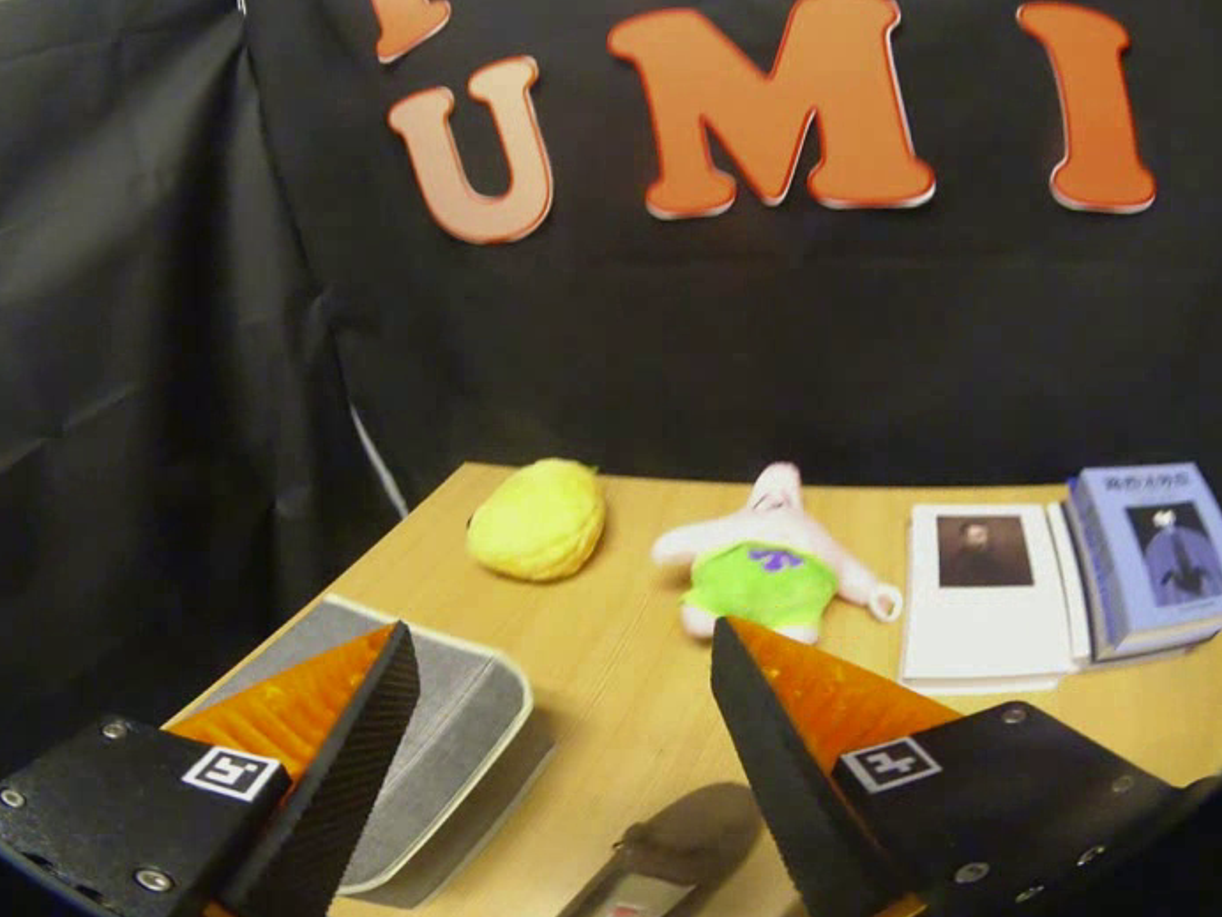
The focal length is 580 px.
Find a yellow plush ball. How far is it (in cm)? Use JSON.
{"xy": [537, 520], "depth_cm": 65.2}
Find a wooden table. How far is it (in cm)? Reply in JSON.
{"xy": [638, 721], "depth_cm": 44.5}
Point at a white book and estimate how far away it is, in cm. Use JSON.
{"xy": [988, 594], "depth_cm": 42.2}
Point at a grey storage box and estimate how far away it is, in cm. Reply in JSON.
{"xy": [461, 757], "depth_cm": 30.0}
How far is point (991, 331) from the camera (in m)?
0.611
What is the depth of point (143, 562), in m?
0.788
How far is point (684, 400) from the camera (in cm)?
88.5
